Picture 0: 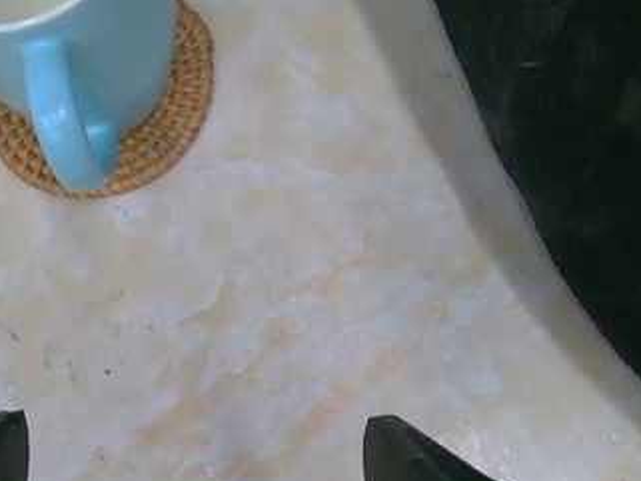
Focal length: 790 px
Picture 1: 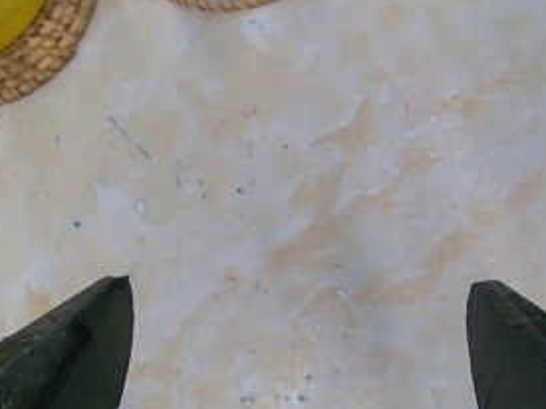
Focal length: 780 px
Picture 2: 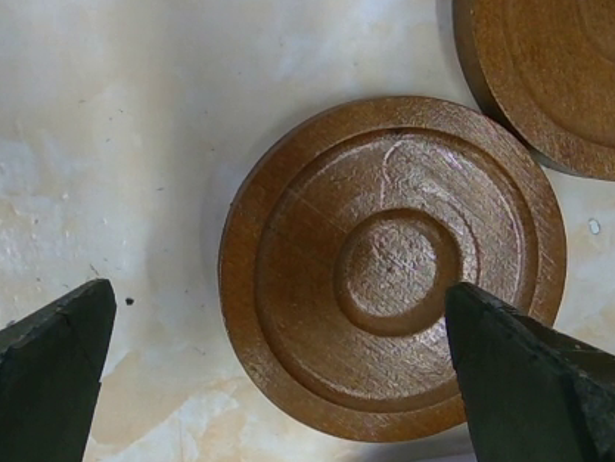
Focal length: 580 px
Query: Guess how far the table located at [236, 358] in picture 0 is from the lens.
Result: 29.2 centimetres
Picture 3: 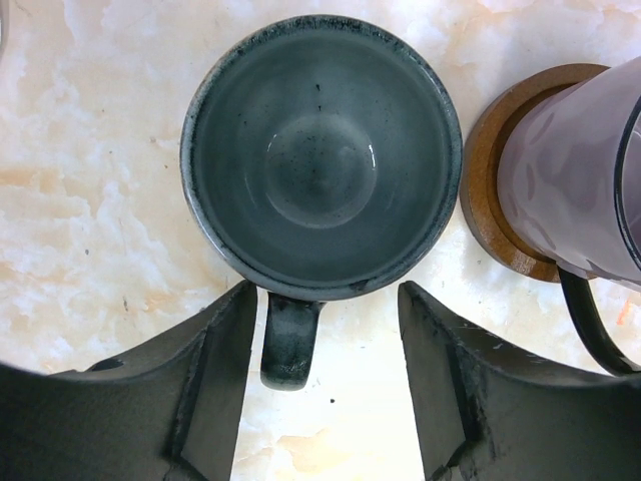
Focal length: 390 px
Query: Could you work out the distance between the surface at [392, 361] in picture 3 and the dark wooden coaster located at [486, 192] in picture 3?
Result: 10.4 centimetres
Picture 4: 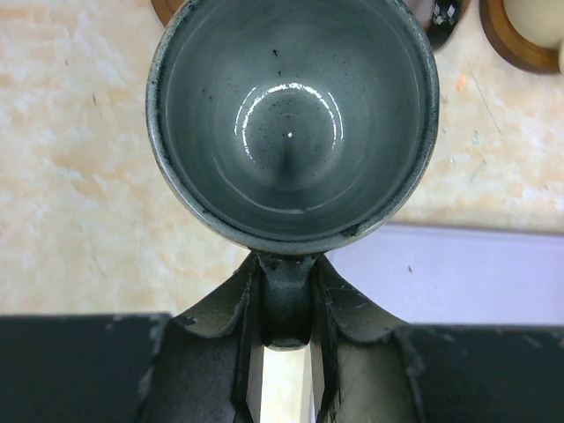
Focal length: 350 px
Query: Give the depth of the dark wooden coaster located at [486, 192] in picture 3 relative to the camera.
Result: 19.5 centimetres
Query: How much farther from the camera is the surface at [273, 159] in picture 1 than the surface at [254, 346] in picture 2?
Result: 11.7 centimetres
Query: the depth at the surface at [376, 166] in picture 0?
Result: 31.5 centimetres
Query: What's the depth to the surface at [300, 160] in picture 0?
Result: 31.6 centimetres
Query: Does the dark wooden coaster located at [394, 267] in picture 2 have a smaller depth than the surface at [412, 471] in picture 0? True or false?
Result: false
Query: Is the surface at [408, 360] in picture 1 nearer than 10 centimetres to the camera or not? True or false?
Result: false
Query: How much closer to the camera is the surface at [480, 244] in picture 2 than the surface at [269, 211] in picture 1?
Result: 10.8 centimetres
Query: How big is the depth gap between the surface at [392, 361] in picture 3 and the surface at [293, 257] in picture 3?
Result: 8.6 centimetres
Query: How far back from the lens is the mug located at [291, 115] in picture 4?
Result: 12.3 centimetres
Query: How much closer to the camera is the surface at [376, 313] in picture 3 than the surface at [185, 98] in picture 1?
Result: 8.8 centimetres
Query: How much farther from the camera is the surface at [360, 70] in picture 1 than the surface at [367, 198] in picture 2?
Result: 11.7 centimetres
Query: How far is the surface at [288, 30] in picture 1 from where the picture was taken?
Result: 29.8 centimetres
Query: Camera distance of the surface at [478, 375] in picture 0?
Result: 29.1 centimetres
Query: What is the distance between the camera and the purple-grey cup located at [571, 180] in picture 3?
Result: 13.3 centimetres
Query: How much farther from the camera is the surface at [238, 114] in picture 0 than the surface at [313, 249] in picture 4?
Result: 22.8 centimetres
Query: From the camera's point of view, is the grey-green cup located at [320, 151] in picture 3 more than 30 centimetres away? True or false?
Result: false
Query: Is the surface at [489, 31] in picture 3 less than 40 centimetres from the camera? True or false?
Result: true
